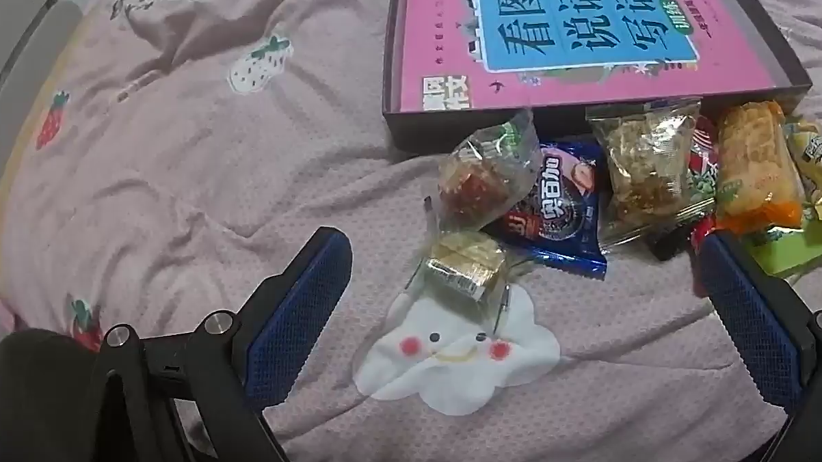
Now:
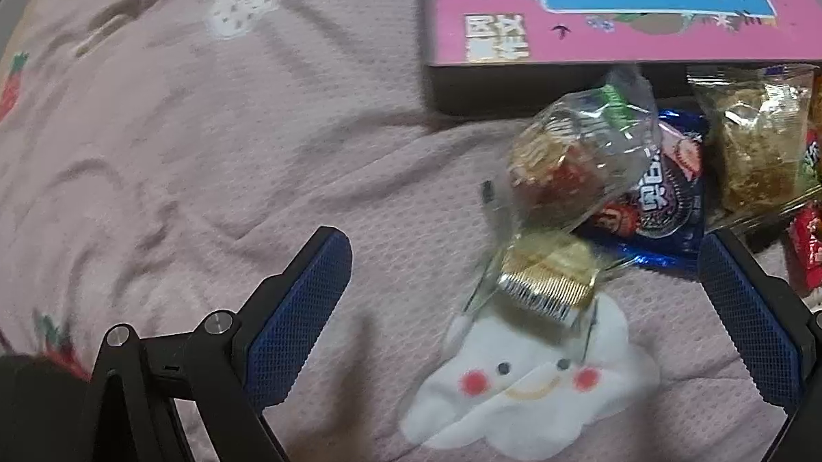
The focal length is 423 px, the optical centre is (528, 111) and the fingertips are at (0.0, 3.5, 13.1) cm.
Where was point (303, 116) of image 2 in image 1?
[299, 151]
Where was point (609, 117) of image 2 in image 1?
[503, 144]
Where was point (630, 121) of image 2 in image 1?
[516, 147]
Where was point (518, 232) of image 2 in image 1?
[443, 230]
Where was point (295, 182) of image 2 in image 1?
[291, 197]
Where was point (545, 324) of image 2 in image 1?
[465, 302]
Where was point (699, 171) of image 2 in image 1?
[592, 188]
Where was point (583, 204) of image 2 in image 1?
[487, 209]
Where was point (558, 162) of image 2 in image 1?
[466, 176]
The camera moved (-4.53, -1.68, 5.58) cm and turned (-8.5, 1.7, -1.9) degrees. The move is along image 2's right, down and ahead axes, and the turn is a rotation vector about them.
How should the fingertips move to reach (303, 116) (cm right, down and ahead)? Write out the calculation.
Same point in image 1: (299, 151)
Lens distortion: too large to triangulate
Depth by eye ≈ 16.8 cm
Right of the camera ≈ -10.0 cm
Down from the camera ≈ 0.2 cm
From the fingertips = (right, down, depth) − fingertips = (-10.0, 0.2, 16.8) − (0.0, 3.5, 13.1) = (-10.0, -3.3, 3.7) cm
Would closing now pinch that exact spot? no
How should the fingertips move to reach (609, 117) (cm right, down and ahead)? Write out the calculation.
Same point in image 1: (503, 144)
Lens distortion: small
Without the rotation = (503, 144) rotated by (8.5, -1.7, 1.9) degrees = (490, 80)
Shift in x = 490 − 609 = -119 px
Pixels from centre = 490 − 528 = -38 px
Depth = (focal length × move right − pixels from centre × move ahead) / shift = (423 × (-4.53) − (-38) × 5.58) / (-119) = (-1916.19 − (-212.04)) / (-119) = -1704.15 / (-119) = 14.3 cm
Right of the camera = (x − centre x) × depth / focal length = (609 − 528) × 14.3 / 423 = 2.7 cm
Down from the camera = (y − centre y) × depth / focal length = (117 − 111) × 14.3 / 423 = 0.2 cm
From the fingertips = (right, down, depth) − fingertips = (2.7, 0.2, 14.3) − (0.0, 3.5, 13.1) = (2.7, -3.3, 1.2) cm
Would closing now pinch that exact spot? no
